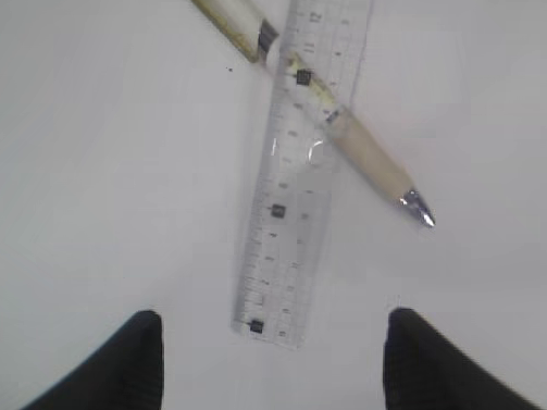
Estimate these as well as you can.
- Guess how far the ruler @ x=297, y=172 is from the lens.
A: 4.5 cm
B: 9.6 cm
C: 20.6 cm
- C
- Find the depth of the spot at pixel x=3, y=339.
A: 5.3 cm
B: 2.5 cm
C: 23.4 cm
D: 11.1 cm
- C
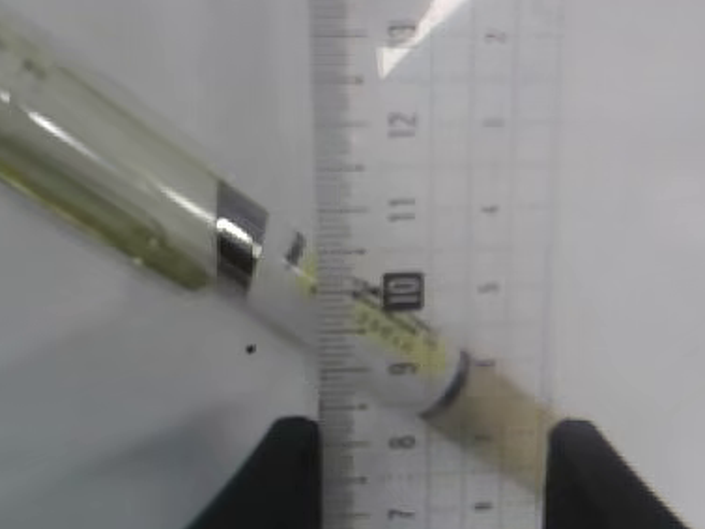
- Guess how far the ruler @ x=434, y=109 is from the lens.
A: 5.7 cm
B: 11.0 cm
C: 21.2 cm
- B
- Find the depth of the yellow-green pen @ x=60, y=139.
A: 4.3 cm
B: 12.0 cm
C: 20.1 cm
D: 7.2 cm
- B
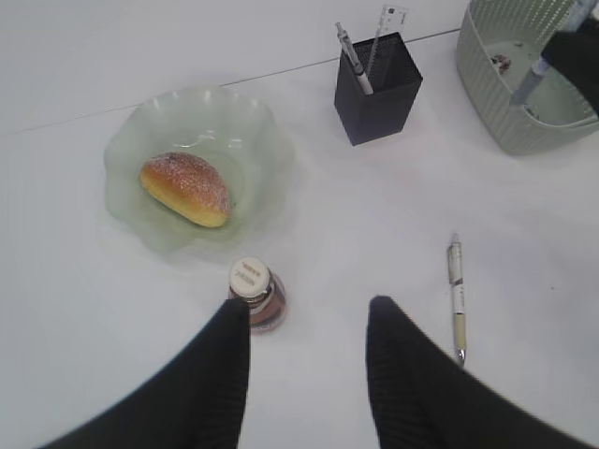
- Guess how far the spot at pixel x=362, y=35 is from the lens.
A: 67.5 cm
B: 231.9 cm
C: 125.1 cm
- A
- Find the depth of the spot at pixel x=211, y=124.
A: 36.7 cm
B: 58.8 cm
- B
